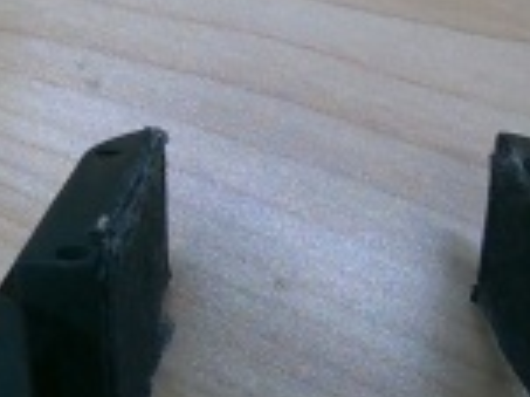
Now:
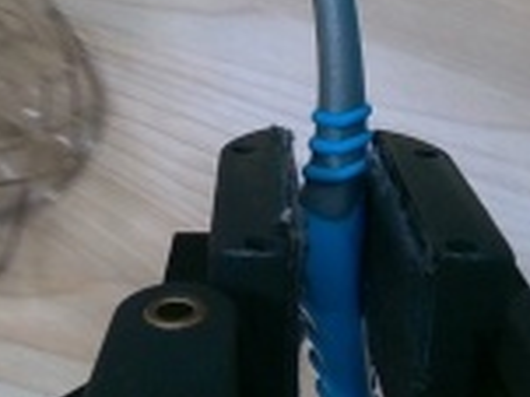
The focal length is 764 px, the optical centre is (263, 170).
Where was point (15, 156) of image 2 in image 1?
out of view
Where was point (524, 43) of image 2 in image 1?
out of view
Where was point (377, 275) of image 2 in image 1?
on the gripper
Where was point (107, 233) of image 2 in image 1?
out of view
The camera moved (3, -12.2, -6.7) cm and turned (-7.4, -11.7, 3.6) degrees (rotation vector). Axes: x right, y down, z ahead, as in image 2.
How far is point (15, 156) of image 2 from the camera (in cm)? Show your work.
Match in image 1: out of view, so can't triangulate
Depth ≈ 21.0 cm
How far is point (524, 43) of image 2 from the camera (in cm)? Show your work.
Match in image 1: out of view, so can't triangulate
Depth ≈ 22.3 cm
